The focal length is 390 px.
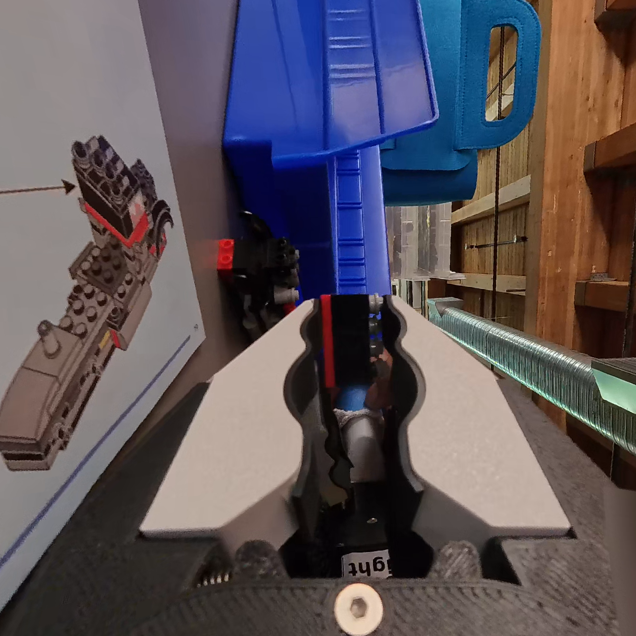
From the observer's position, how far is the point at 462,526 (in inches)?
2.39

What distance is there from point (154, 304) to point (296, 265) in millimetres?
89

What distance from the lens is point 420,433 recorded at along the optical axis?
7.8 centimetres

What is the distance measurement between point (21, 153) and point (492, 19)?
0.638 meters

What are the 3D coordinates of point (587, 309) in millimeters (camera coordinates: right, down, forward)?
(2722, -68, 3717)

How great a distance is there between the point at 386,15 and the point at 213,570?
263 millimetres

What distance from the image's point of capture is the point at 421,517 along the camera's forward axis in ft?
0.222

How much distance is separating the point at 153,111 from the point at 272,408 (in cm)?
9.8

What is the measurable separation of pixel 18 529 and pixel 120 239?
64 mm

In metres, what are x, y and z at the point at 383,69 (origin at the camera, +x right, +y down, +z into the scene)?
(0.034, -0.122, 0.203)

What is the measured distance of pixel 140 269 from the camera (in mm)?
112

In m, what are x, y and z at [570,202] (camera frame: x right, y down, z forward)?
(2.425, -1.081, 3.613)

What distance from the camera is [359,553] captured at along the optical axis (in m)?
0.233

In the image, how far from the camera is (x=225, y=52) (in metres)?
0.219

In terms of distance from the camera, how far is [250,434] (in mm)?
81

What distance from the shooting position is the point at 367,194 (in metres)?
0.433

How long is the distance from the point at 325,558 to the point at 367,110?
24.9 centimetres

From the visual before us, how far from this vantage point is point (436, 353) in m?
0.100
